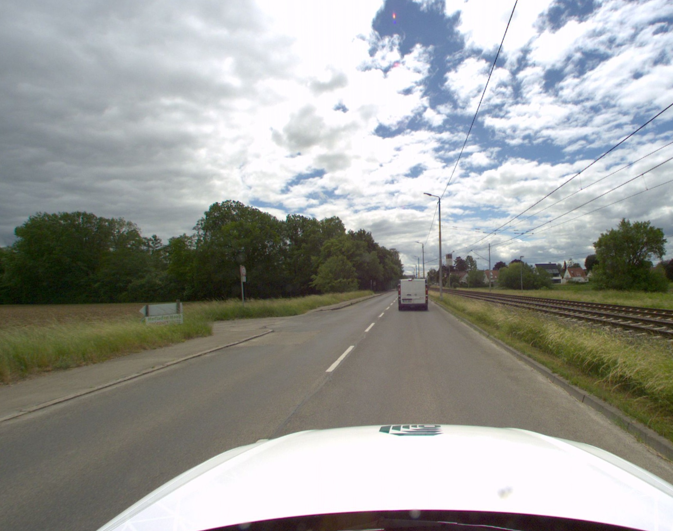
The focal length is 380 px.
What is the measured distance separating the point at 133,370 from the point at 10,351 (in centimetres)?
207

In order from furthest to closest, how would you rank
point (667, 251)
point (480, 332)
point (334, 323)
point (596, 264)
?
point (596, 264) → point (667, 251) → point (334, 323) → point (480, 332)

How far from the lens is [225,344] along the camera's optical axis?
11.4 m

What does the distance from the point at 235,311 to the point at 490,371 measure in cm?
1818

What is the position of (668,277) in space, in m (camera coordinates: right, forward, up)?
(35.77, 34.72, -1.17)

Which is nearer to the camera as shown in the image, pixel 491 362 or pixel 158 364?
pixel 491 362

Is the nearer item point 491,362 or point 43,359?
point 491,362

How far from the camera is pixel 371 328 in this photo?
13.5 meters

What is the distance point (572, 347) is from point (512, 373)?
3.51ft

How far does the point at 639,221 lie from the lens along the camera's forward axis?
3784 cm

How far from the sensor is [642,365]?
360 cm

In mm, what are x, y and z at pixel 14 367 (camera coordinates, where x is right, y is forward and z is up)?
(-5787, 8066, -1890)

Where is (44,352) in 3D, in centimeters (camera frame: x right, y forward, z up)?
(-572, 871, -176)

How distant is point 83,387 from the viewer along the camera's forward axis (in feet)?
23.0

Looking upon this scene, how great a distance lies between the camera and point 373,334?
11653mm

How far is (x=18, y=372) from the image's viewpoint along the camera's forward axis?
8.01 metres

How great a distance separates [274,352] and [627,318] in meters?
13.4

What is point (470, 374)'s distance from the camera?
6.03m

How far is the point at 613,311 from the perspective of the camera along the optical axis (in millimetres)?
16755

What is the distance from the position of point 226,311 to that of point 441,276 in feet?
57.3

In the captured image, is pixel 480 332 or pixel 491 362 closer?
pixel 491 362

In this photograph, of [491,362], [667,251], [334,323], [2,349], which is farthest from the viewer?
[667,251]

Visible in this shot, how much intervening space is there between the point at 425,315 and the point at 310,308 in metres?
11.6
